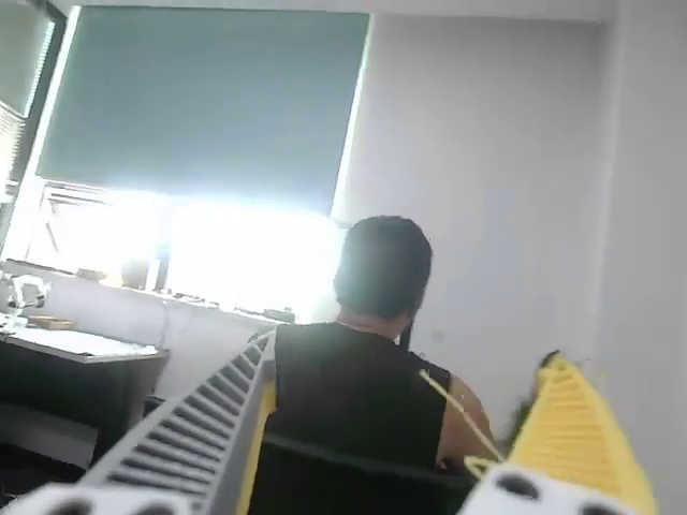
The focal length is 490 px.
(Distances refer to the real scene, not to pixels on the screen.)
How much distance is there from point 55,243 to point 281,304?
1106mm

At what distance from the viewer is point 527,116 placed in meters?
1.660

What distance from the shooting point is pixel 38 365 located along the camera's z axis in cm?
199.9

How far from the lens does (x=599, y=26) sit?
5.401 feet

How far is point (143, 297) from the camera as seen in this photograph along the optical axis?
6.752 ft

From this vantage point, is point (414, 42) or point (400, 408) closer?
point (400, 408)

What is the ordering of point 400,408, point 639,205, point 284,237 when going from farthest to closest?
1. point 284,237
2. point 639,205
3. point 400,408

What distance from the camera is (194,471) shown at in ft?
0.267

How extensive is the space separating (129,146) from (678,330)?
2.000 metres

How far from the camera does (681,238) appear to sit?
1.336 meters

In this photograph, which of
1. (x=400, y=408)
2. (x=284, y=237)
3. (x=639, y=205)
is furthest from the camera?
(x=284, y=237)

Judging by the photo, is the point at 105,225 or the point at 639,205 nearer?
the point at 639,205

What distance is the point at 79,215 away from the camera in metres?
2.188

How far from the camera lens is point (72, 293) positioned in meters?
2.139

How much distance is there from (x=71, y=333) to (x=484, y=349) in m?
1.606

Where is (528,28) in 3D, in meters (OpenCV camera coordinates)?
(0.683, -0.775, 1.702)

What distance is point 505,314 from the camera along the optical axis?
1.597m

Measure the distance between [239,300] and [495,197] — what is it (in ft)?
3.423

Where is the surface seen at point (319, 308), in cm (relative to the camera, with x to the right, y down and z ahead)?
(-4.7, 21.2, 181.8)

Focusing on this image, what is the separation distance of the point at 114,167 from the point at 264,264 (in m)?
0.740

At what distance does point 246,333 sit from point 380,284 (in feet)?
3.877

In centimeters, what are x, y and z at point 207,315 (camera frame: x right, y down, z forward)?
(-50.2, 26.0, 197.5)
